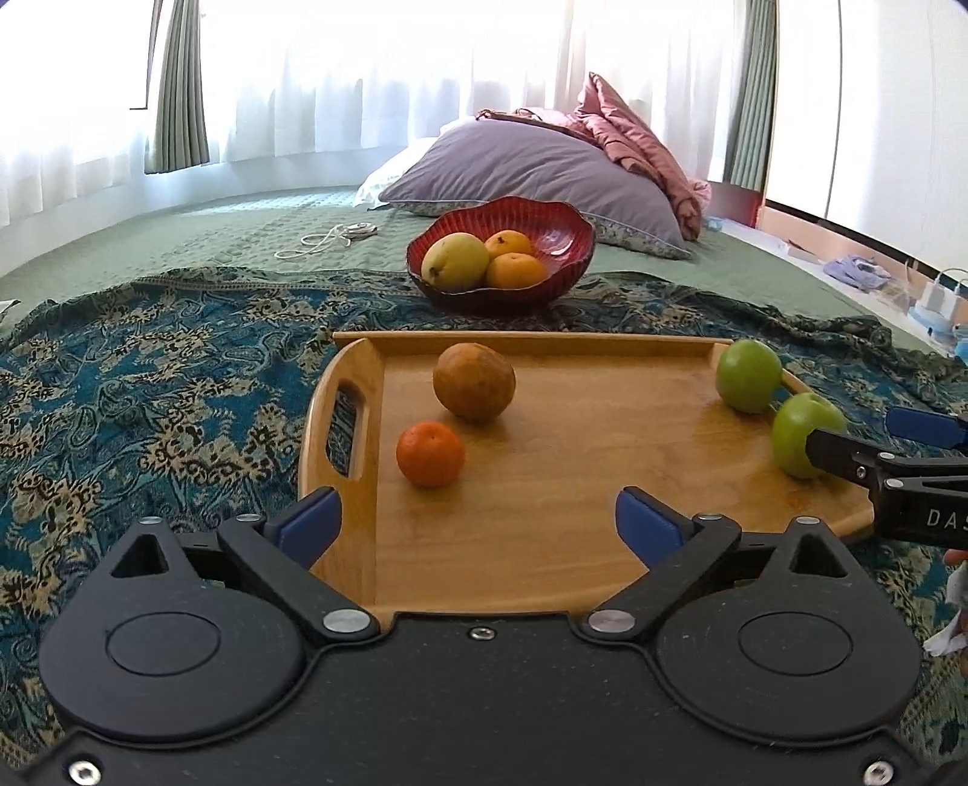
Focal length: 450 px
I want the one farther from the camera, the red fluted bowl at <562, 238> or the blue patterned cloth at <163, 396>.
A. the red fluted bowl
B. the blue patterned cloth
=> A. the red fluted bowl
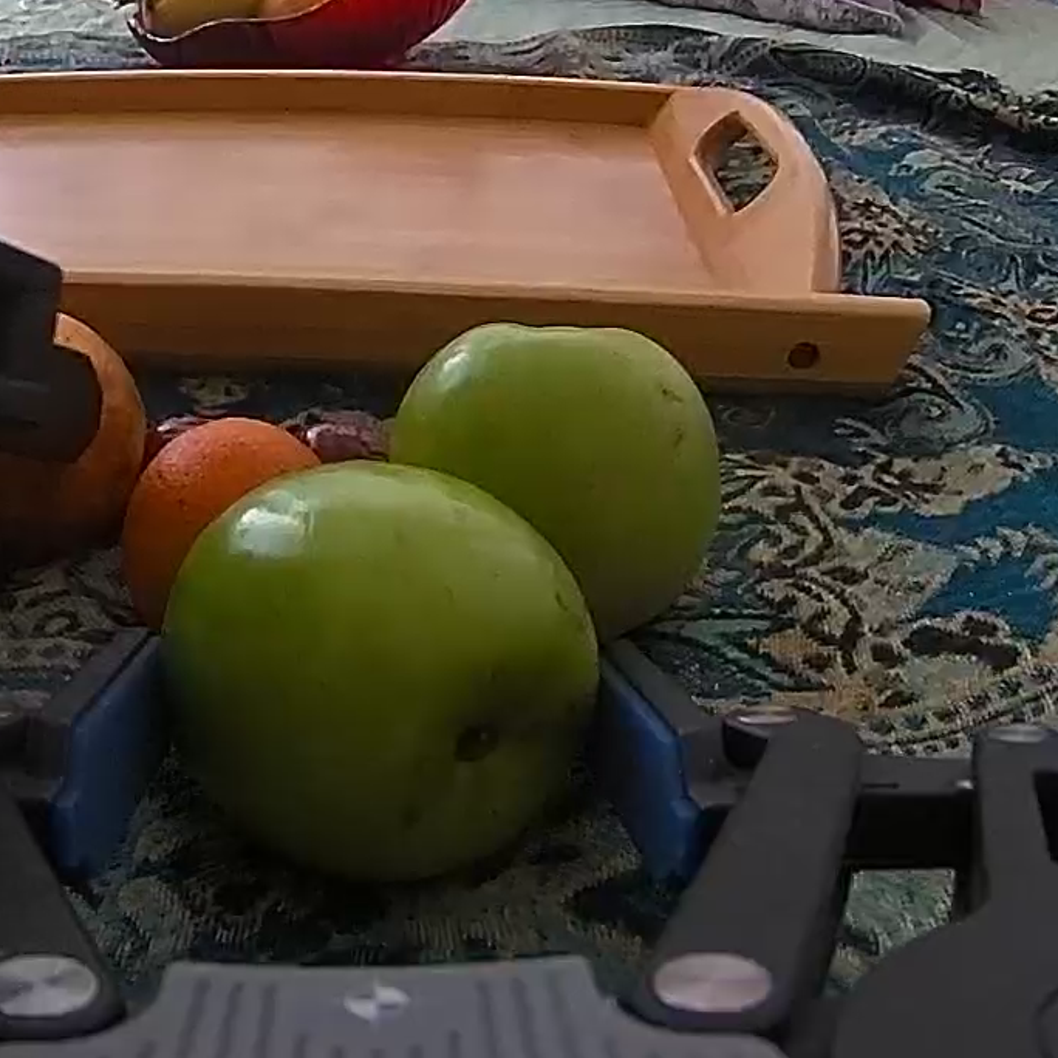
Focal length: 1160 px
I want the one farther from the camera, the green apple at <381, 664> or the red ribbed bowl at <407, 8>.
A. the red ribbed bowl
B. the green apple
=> A. the red ribbed bowl
